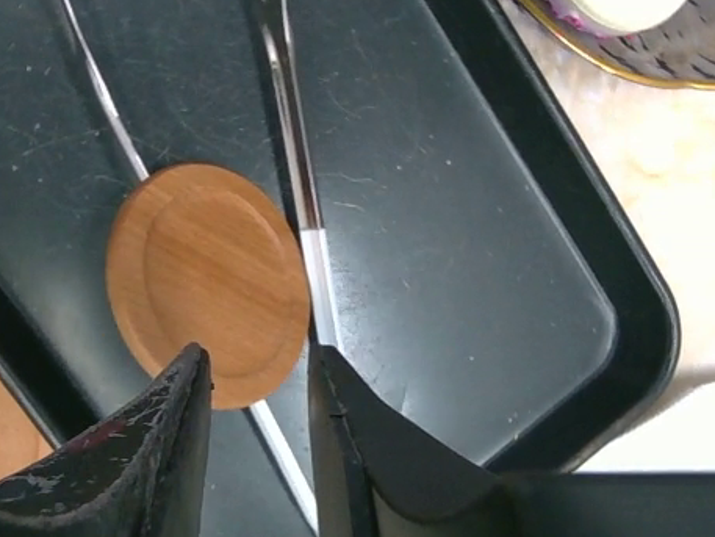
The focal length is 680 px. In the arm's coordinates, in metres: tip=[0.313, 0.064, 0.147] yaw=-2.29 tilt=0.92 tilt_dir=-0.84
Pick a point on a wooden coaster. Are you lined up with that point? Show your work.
Wooden coaster: pixel (204, 259)
Where the gripper would land if lowered straight down: (226, 330)
Error right in the picture ≈ -0.008 m
Error up in the picture ≈ 0.025 m
Picture right, in the arm's axes = (cos(yaw), sin(yaw)) = (cos(-2.29), sin(-2.29)) = (-0.659, -0.752)
Picture up, in the arm's axes = (-sin(yaw), cos(yaw)) = (0.752, -0.659)
Move = error right × picture right + error up × picture up = -0.008 × (-0.659, -0.752) + 0.025 × (0.752, -0.659) = (0.024, -0.010) m
New position = tip + move = (0.313, 0.064) + (0.024, -0.010) = (0.337, 0.054) m
Distance to move = √(0.024² + (-0.010)²) = 0.026 m
Lined up (within 0.02 m)? 0.026 ≥ 0.02, so no
